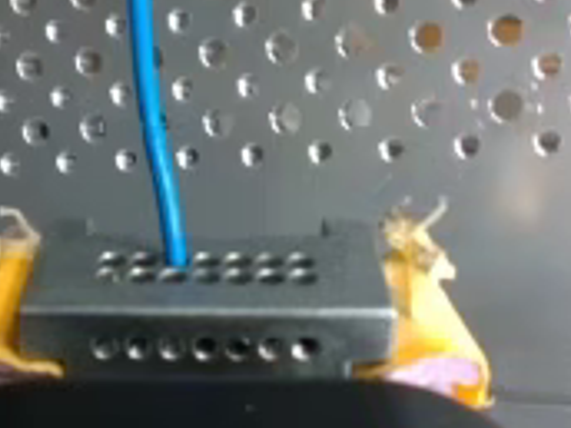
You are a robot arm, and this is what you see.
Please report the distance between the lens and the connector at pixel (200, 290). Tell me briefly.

About 111 millimetres.

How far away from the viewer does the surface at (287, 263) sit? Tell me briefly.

118 millimetres from the camera.

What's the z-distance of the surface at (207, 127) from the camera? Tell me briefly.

I'd estimate 316 millimetres.

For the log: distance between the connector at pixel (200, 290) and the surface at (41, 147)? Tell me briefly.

It's about 220 millimetres.

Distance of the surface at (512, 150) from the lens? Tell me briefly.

Its depth is about 293 millimetres.

